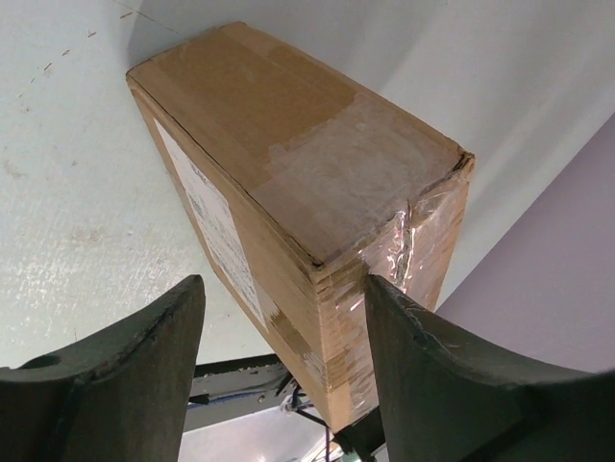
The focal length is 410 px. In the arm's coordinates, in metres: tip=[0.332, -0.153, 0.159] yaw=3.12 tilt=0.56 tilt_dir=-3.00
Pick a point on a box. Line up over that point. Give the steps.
Box: pixel (322, 182)
Going straight down, the gripper lands at: (282, 279)
Offset right in the picture: about 0.023 m
Offset up in the picture: about 0.028 m
Picture right, in the arm's axes = (cos(yaw), sin(yaw)) = (cos(3.12), sin(3.12)) = (-1.000, 0.022)
Picture up, in the arm's axes = (-sin(yaw), cos(yaw)) = (-0.022, -1.000)
Move = offset right * picture right + offset up * picture up = 0.023 * (-1.000, 0.022) + 0.028 * (-0.022, -1.000) = (-0.024, -0.027) m
Target = tip + move = (0.332, -0.153) + (-0.024, -0.027) = (0.308, -0.180) m
Distance to move = sqrt((-0.024)^2 + (-0.027)^2) = 0.036 m
Already lined up (within 0.02 m)? 0.036 >= 0.02, so no
